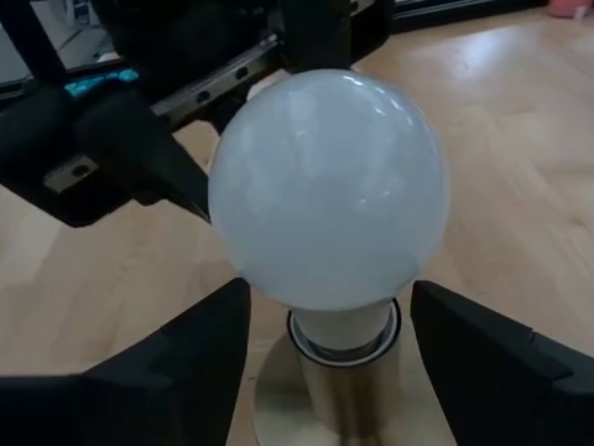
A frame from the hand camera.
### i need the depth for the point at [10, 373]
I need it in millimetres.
Approximately 249 millimetres

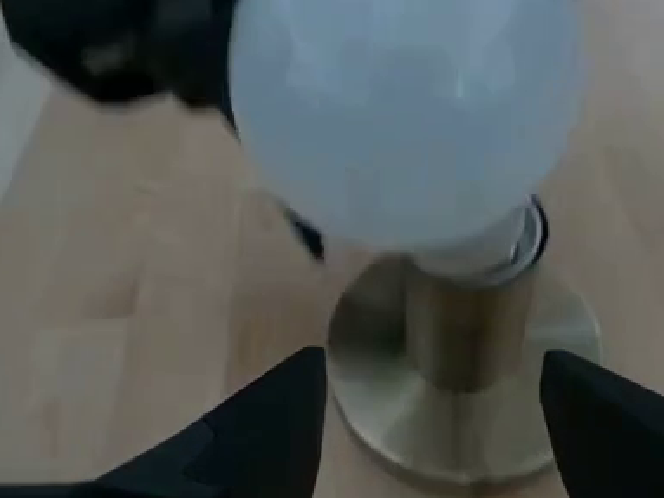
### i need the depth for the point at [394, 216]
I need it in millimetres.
Approximately 95 millimetres

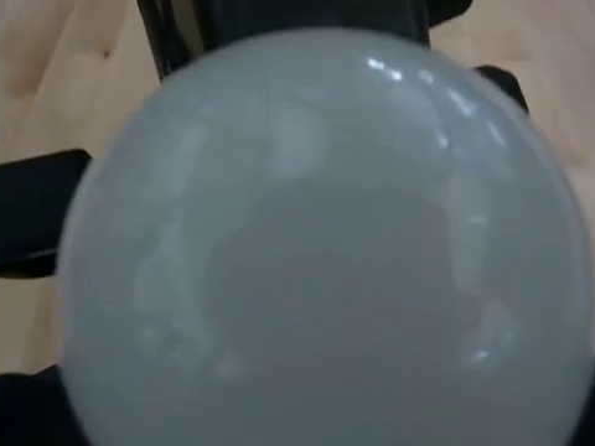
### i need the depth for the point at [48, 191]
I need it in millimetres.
Approximately 100 millimetres

